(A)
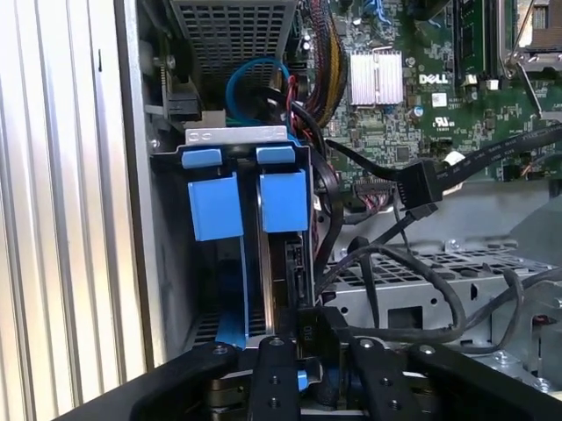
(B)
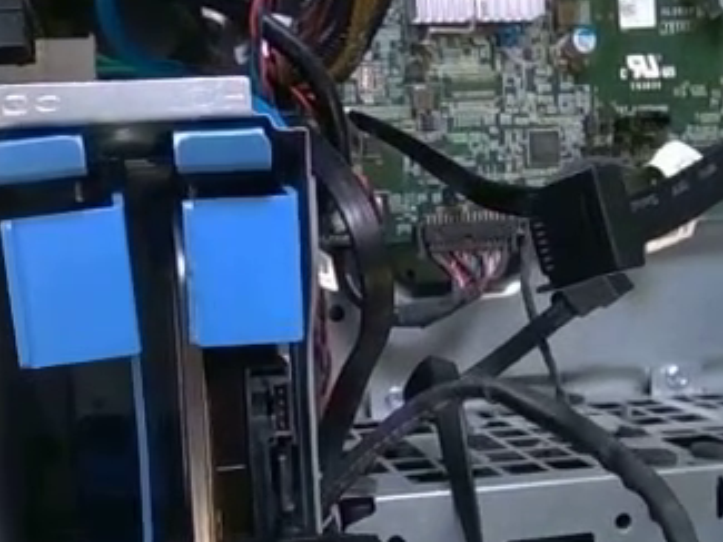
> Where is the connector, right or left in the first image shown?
right
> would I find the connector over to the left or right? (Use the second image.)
right
